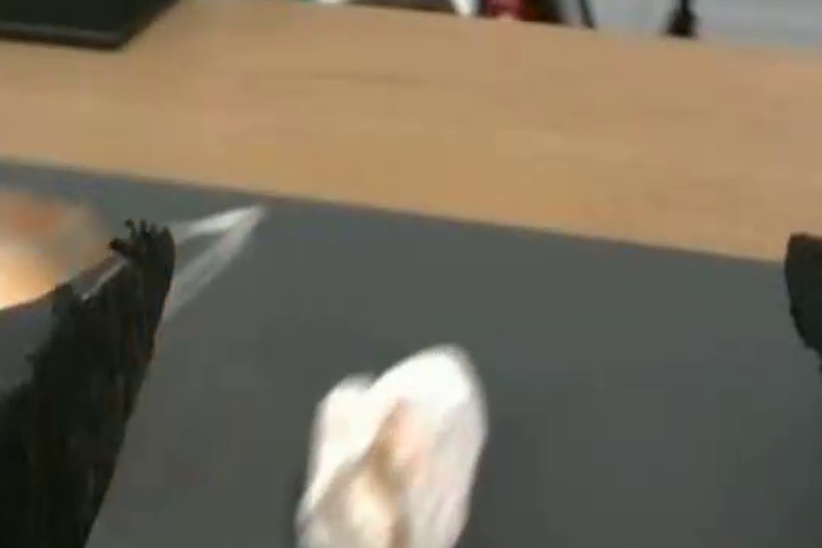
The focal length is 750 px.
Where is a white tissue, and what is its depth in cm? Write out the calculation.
Position in the image: (400, 435)
Endpoints: (309, 466), (467, 501)
Apparent span = √((467 - 309)² + (501 - 466)²) = 162 px
True span ≈ 4.5 cm
Distance = focal length · true span / apparent span = 750 · 4.5 / 162 = 20.8 cm
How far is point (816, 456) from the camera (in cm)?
24.9
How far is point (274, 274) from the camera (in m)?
0.315
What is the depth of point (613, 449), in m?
0.250
